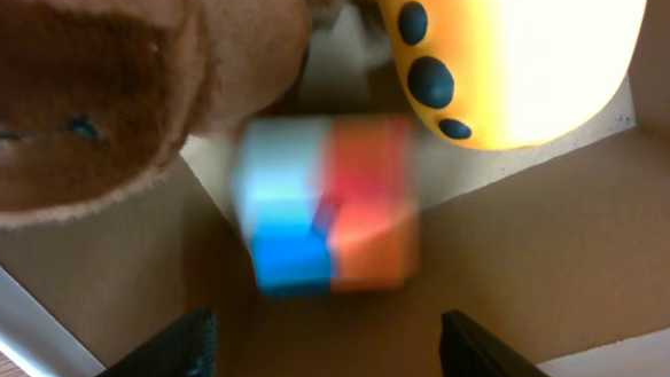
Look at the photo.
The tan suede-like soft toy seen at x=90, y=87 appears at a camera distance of 0.056 meters.
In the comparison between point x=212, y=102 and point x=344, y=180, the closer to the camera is point x=212, y=102.
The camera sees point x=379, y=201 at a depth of 0.120 meters.
